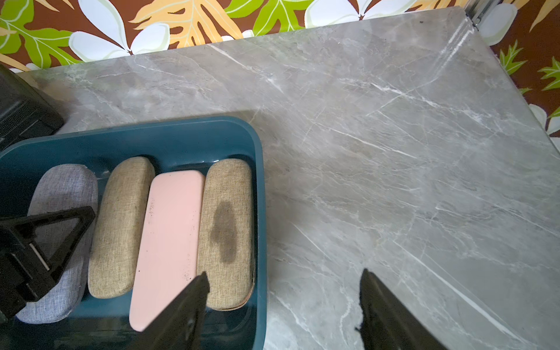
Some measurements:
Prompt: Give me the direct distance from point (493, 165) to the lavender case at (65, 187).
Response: 544 millimeters

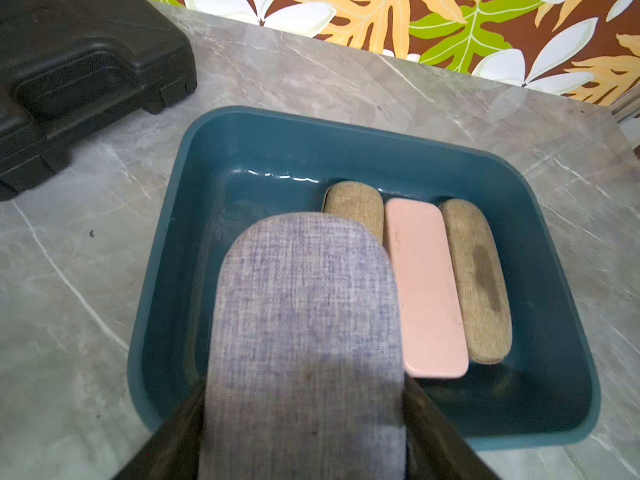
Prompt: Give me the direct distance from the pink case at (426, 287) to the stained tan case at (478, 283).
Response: 56 millimeters

